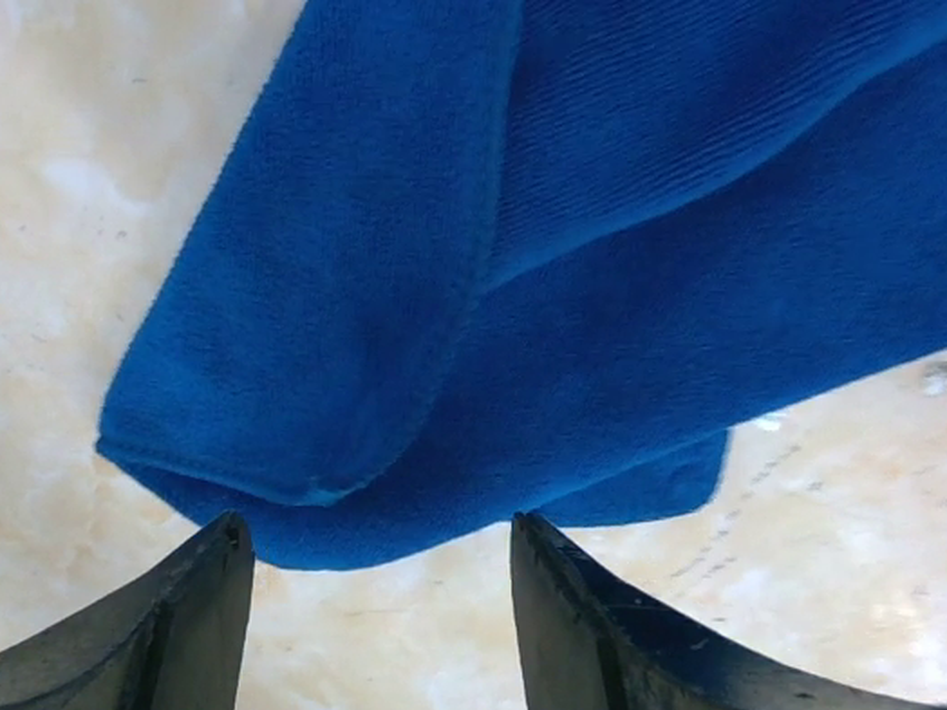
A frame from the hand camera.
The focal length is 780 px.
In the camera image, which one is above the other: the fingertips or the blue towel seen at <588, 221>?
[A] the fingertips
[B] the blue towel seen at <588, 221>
[B] the blue towel seen at <588, 221>
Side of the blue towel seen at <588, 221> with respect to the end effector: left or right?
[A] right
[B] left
[A] right
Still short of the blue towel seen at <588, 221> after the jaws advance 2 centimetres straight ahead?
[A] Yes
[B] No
[A] Yes
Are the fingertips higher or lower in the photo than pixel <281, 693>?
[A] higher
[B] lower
[A] higher
